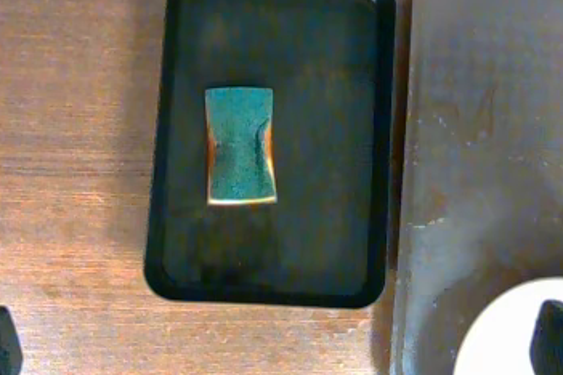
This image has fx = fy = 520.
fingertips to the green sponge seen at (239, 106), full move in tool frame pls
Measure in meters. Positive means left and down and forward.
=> 0.033, 0.084, 0.325
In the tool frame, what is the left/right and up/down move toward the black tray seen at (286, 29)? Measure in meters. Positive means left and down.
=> -0.005, 0.037
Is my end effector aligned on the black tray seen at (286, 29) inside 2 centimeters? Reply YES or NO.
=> NO.
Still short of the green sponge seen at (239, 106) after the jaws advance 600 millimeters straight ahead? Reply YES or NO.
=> NO.
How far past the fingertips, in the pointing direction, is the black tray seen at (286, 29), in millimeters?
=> 390
